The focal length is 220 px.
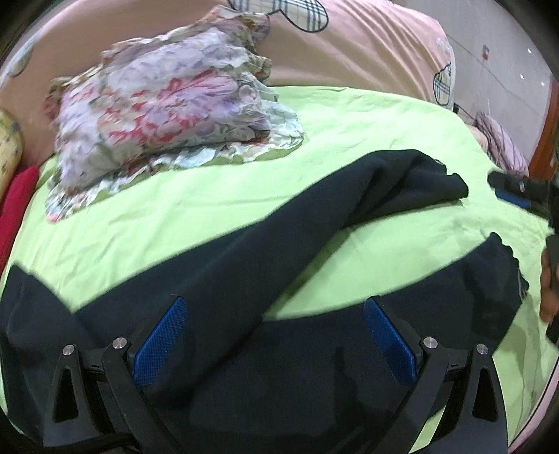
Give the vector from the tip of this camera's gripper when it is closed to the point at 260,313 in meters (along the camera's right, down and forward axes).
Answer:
(-0.012, 0.028, 0.027)

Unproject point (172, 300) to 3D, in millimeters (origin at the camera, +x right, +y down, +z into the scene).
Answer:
(-54, 36, 100)

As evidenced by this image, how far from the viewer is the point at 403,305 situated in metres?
0.169

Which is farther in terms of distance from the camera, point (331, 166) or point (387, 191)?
point (331, 166)

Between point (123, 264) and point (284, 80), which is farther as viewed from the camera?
point (284, 80)

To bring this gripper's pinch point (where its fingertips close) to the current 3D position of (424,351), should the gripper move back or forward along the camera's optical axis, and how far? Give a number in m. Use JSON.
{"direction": "back", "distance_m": 0.071}

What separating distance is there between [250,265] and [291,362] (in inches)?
3.27

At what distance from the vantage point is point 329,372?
13.8 centimetres

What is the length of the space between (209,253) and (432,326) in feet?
0.733

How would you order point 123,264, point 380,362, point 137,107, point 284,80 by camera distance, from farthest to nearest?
point 284,80
point 137,107
point 123,264
point 380,362

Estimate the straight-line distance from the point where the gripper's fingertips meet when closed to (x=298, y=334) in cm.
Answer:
5.8

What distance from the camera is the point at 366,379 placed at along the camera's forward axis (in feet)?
0.431

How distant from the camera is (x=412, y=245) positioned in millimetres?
213

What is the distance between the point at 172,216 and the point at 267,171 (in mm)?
140

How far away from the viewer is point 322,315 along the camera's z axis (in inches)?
6.61

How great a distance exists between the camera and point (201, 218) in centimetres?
23.9

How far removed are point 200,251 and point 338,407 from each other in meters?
0.179

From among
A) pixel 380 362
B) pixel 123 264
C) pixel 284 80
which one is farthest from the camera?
pixel 284 80

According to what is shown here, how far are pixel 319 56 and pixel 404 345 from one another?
21.69 inches

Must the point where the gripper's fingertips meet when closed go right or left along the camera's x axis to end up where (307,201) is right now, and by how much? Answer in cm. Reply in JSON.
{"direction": "right", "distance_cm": 2.9}

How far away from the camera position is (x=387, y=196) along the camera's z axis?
235 millimetres

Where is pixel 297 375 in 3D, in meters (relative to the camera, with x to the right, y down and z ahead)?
(0.017, 0.110, 0.138)

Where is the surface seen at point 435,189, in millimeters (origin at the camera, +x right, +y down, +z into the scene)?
(230, -61, 243)

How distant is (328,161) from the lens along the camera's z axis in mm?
302

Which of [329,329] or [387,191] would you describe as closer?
[329,329]

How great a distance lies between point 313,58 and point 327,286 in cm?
48.9

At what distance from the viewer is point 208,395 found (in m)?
0.125
